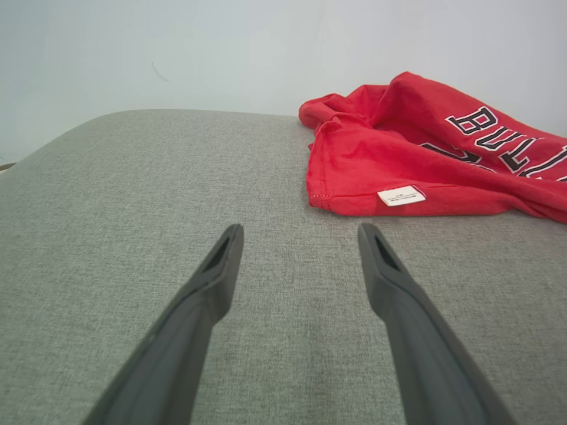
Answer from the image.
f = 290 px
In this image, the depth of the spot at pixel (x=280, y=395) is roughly 13.4 centimetres.
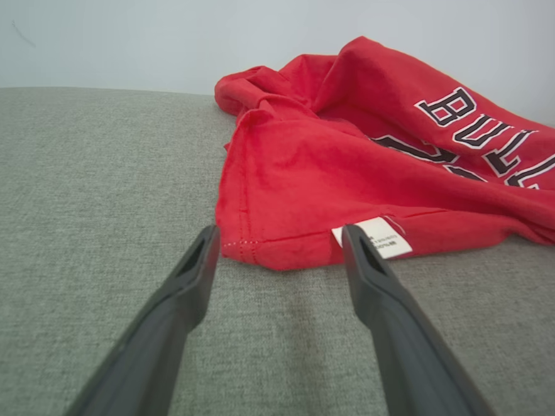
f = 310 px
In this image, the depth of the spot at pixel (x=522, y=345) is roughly 13.2 centimetres.
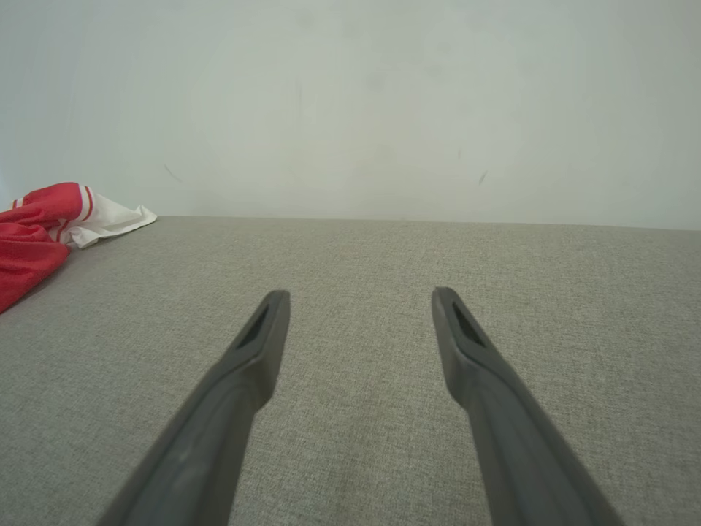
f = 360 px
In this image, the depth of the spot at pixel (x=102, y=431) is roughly 20.5 centimetres.
